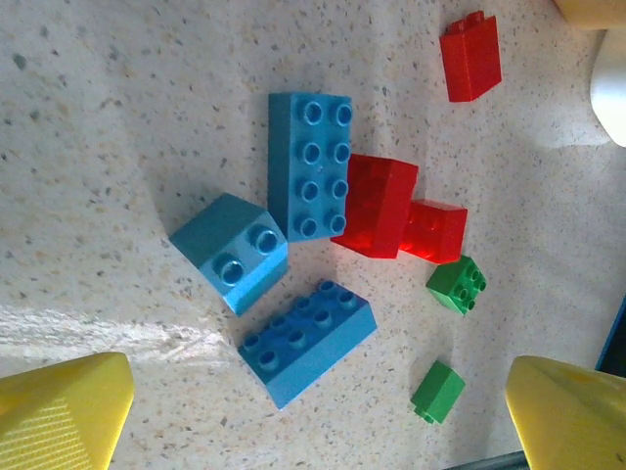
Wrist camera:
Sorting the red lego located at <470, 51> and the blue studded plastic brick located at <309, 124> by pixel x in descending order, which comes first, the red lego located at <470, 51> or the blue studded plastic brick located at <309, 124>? The red lego.
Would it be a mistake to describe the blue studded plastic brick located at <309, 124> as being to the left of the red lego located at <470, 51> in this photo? No.
